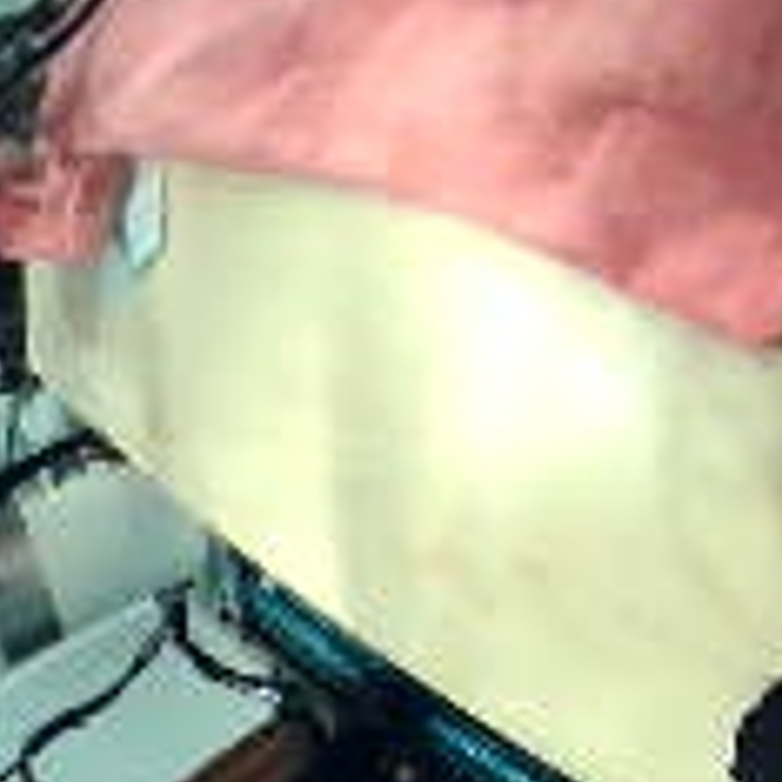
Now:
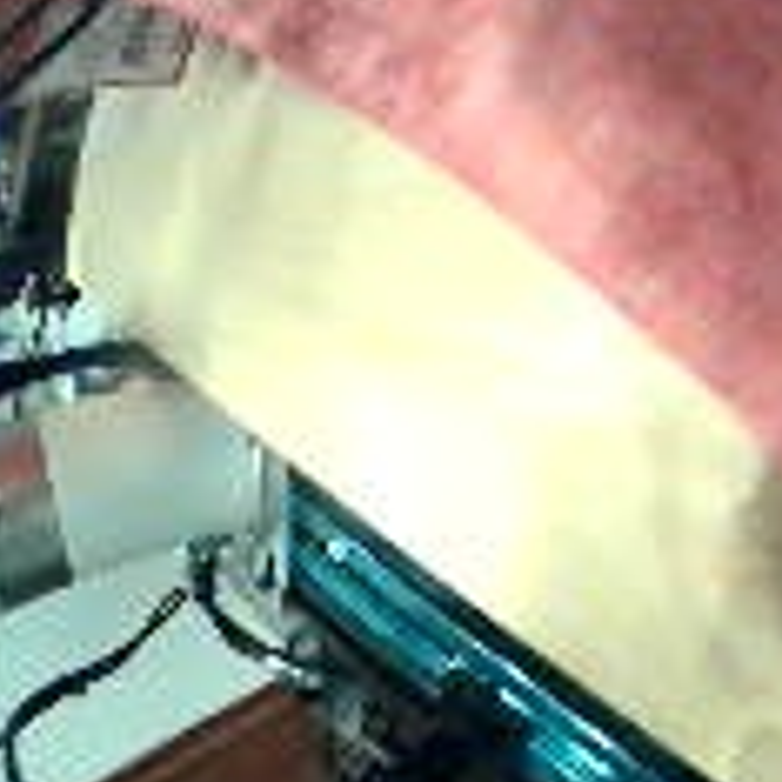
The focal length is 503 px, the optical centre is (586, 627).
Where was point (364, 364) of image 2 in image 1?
[238, 449]
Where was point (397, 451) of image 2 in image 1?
[267, 509]
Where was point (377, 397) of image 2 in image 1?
[249, 472]
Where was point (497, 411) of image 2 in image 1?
[310, 476]
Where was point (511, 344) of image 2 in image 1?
[307, 431]
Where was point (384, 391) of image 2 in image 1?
[252, 467]
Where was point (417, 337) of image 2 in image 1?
[261, 429]
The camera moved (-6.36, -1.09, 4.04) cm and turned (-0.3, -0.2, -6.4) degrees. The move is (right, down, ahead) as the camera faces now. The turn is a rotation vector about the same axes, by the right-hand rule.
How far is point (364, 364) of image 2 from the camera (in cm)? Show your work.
In image 1: (238, 449)
Lens distortion: too large to triangulate
Depth ≈ 12.5 cm
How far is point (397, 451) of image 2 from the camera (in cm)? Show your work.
In image 1: (267, 509)
Lens distortion: too large to triangulate
Depth ≈ 13.1 cm
